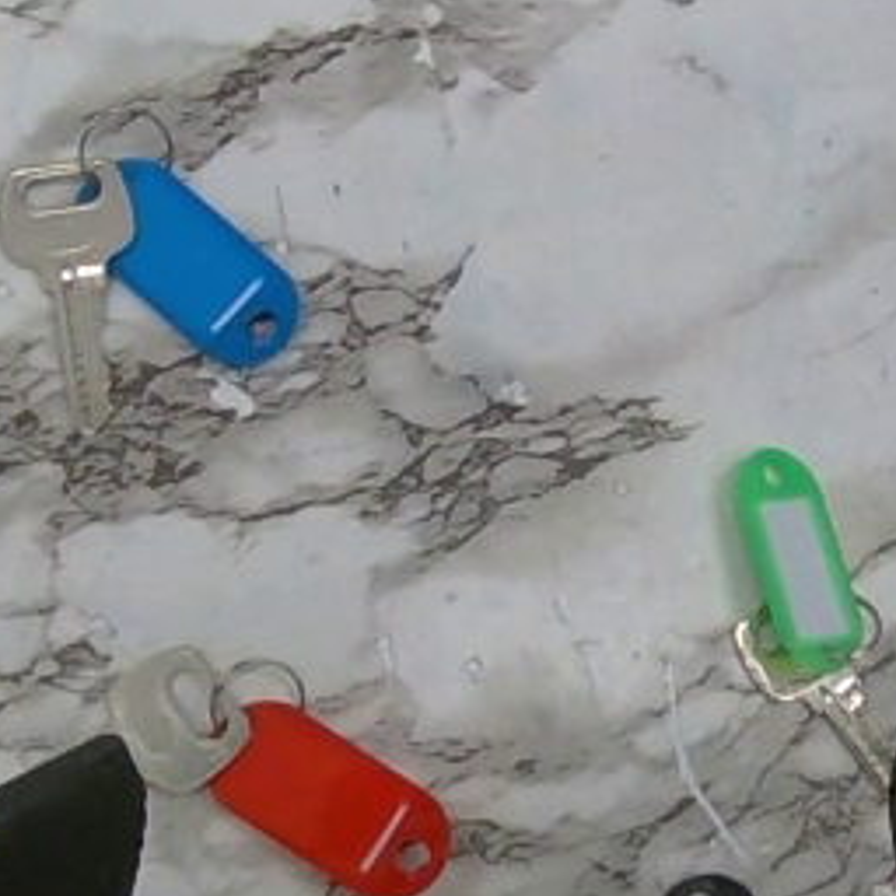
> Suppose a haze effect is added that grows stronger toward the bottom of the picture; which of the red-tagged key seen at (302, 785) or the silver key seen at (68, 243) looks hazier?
The red-tagged key.
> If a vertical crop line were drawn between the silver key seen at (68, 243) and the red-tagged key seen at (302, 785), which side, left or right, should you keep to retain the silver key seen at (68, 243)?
Left.
